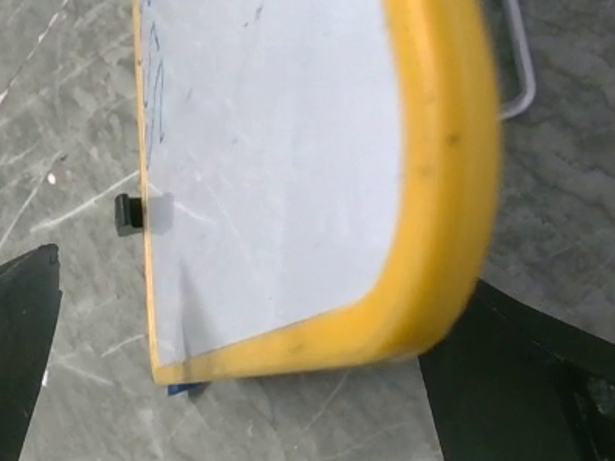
Question: Is the surface at <598, 73> further back in the scene than the surface at <152, 106>? Yes or no?
Answer: No.

Question: What distance separates the surface at <56, 187> from the camera (m)? Leave out the unit.
Answer: 0.324

Question: How far is the surface at <154, 67> from where the picture was taken (m)? Leave out the unit.
Answer: 0.210

Question: Can you measure the surface at <56, 440> to the surface at <152, 106> (m)? Leave out the unit.
Answer: 0.185

Question: What's the range from the camera to the surface at <56, 440> (m)? Leave out the unit.
Answer: 0.302

